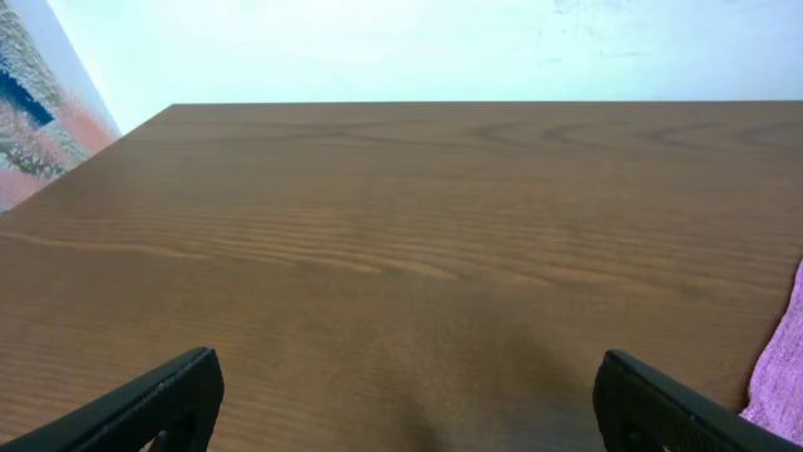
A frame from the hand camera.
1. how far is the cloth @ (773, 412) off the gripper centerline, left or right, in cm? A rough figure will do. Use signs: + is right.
20
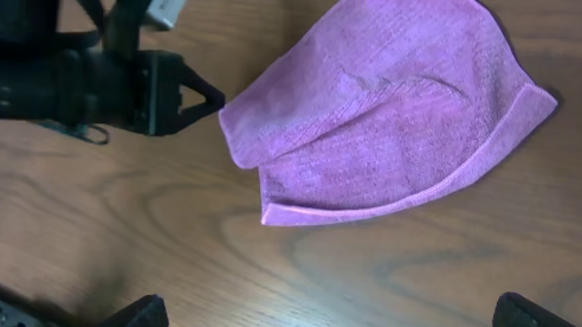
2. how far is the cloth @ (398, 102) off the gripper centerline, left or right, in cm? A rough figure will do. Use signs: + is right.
7
